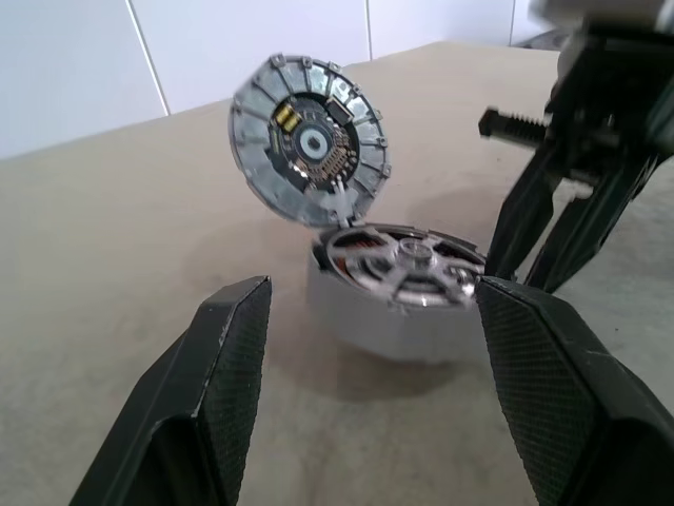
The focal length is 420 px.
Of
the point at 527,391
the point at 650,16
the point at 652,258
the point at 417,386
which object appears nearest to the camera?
the point at 527,391

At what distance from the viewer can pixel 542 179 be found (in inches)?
6.62

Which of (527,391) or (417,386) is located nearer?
(527,391)

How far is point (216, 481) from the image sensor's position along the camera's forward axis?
6.4 cm

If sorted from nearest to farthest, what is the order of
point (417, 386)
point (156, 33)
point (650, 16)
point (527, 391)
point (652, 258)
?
point (527, 391) < point (650, 16) < point (417, 386) < point (652, 258) < point (156, 33)

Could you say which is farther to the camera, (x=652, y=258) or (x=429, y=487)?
(x=652, y=258)

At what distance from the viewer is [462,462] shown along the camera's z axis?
0.151 metres

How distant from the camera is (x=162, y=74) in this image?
577mm

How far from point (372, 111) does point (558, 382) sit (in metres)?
0.146

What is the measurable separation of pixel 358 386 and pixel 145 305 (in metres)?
0.141

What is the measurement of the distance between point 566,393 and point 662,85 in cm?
13.2

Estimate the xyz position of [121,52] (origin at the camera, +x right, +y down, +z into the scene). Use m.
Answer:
(-0.288, -0.271, 0.542)

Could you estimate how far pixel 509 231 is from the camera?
0.167 m

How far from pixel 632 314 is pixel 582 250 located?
0.294 ft

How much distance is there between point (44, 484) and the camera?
160mm

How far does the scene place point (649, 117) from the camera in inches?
5.48

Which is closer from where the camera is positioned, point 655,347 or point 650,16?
point 650,16

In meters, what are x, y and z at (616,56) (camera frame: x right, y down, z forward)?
(0.102, -0.072, 0.147)

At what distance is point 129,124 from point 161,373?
1.892 feet

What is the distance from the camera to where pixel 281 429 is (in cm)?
16.9

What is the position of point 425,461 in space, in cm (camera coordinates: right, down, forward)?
(3.4, 7.8, 15.3)

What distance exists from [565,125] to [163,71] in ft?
1.879

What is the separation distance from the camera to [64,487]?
0.159 meters
